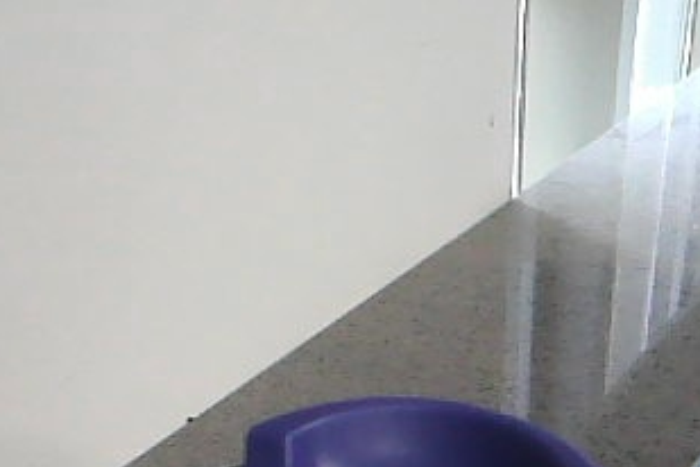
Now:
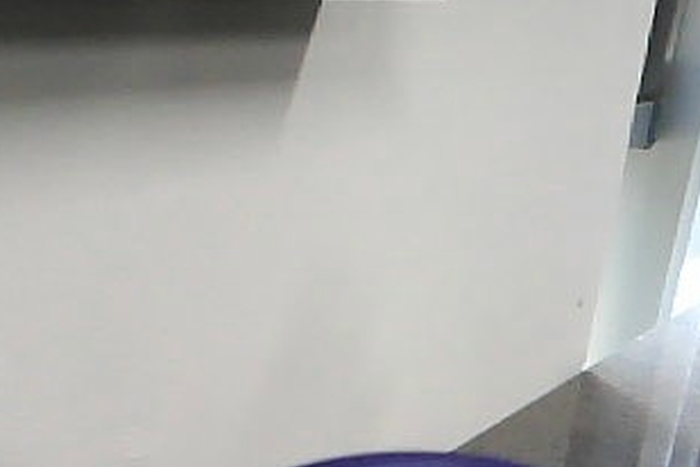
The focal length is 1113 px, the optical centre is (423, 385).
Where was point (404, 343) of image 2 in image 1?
[267, 178]
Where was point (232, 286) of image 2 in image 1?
out of view
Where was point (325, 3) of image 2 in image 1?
out of view
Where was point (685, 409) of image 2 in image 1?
[625, 223]
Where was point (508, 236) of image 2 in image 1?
[383, 40]
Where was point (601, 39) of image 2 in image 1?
out of view
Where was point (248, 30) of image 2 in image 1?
out of view
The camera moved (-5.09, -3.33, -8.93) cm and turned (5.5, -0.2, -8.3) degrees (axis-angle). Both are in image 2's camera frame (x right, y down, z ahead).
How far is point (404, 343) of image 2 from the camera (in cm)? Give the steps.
Same point in image 1: (267, 178)
Lens distortion: small
Corrected for the turn = (267, 178) rotated by (-5.5, 0.2, 8.3) degrees = (296, 267)
Shift in x = 296 − 404 = -108 px
Pixels from centre = 296 − 423 = -127 px
Depth = (focal length × move right − pixels from centre × move ahead) / shift = (1113 × (-5.09) − (-127) × (-8.93)) / (-108) = (-5665.17 − 1134.11) / (-108) = -6799.28 / (-108) = 63.0 cm
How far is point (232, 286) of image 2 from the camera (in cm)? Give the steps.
Same point in image 1: out of view, so can't triangulate
Depth by eye ≈ 49.0 cm
